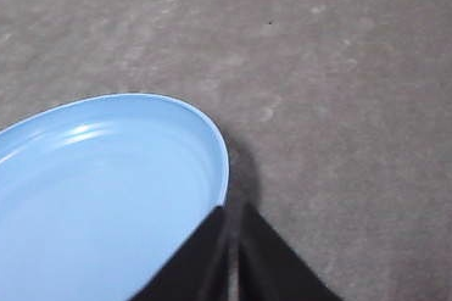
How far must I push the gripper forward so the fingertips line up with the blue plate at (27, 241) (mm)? Something like 151 millimeters.
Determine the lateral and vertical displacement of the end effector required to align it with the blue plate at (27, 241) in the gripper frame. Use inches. You'd move 4 inches to the left and 5 inches down.
